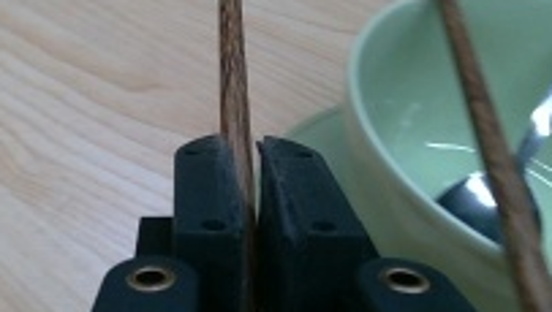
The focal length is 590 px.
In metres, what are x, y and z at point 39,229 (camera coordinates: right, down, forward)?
(-0.085, 0.026, 0.202)

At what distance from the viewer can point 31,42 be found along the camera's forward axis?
0.272 meters

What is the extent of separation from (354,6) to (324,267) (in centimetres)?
26.9

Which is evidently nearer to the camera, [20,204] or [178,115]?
[20,204]

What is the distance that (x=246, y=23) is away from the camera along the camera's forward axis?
0.305 metres

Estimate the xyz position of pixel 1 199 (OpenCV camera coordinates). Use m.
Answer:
(-0.102, 0.016, 0.208)

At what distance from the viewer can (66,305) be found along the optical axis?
18.4cm

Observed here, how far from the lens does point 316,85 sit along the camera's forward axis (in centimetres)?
27.7

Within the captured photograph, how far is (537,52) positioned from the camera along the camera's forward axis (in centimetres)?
22.3

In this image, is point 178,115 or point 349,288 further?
point 178,115

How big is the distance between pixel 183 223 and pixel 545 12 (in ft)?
0.600

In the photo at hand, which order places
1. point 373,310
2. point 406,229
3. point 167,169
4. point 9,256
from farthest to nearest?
1. point 167,169
2. point 9,256
3. point 406,229
4. point 373,310

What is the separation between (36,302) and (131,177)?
6.1 centimetres

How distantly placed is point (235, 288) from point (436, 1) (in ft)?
0.518

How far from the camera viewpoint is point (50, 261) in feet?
0.636

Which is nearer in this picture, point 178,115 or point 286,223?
point 286,223

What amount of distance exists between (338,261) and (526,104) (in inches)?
6.89

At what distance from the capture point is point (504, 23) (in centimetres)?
21.9

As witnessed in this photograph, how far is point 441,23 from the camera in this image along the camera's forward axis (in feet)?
0.689

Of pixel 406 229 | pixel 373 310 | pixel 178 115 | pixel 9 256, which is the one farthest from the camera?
pixel 178 115

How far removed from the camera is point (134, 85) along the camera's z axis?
0.261m

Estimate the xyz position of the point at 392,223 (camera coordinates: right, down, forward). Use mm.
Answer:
(30, 18, 158)

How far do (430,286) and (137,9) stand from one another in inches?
10.29
